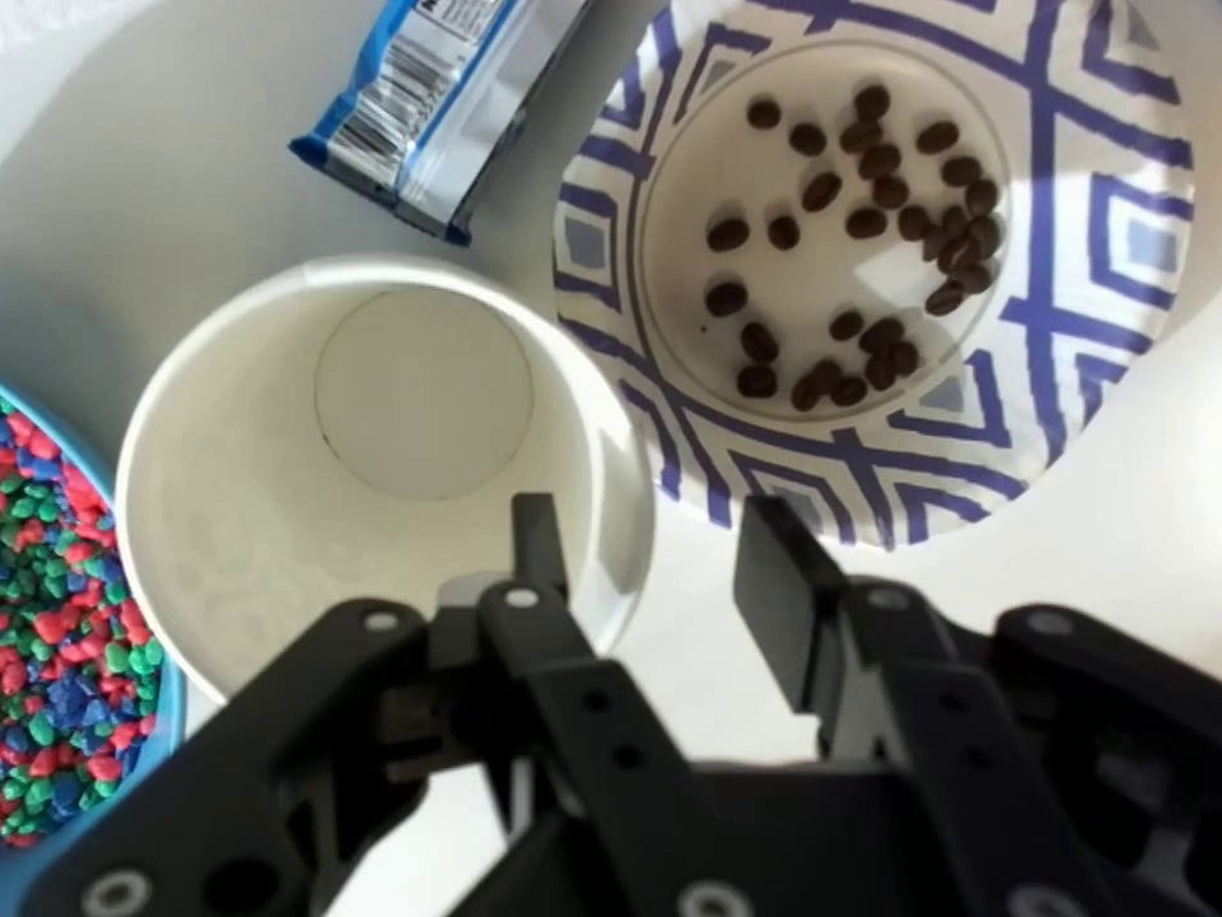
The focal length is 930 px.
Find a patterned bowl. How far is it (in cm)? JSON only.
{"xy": [1057, 255], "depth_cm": 23.9}
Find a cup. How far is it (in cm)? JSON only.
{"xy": [369, 479], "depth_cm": 26.6}
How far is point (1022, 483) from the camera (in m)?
0.233
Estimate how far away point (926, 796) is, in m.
0.084
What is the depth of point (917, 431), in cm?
25.2
